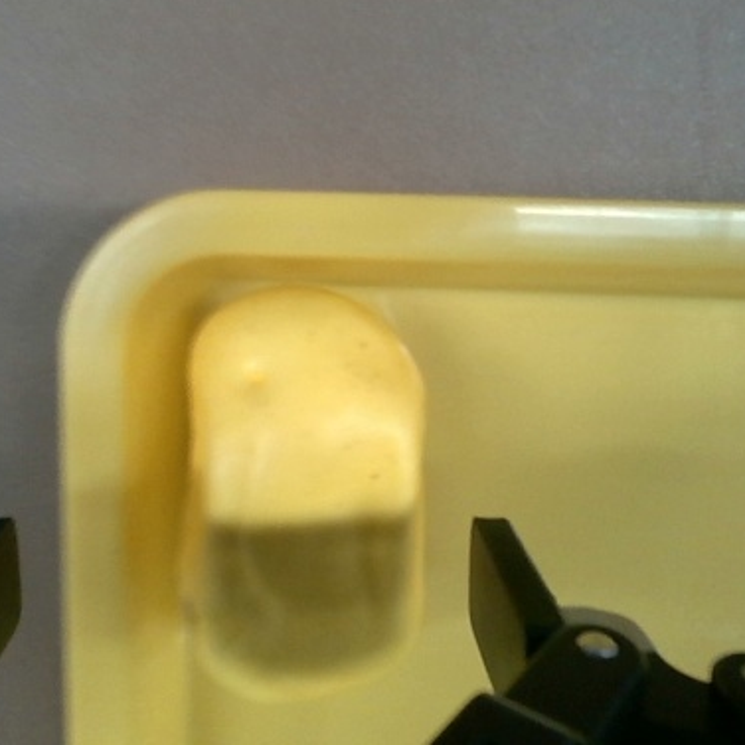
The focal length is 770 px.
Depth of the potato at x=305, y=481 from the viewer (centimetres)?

17.3 cm.

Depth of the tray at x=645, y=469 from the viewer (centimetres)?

20.0 cm.

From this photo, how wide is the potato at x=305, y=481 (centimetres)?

5.4 cm.

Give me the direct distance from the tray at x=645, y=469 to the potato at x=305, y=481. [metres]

0.093 m.

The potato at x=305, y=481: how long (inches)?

3.7 in.

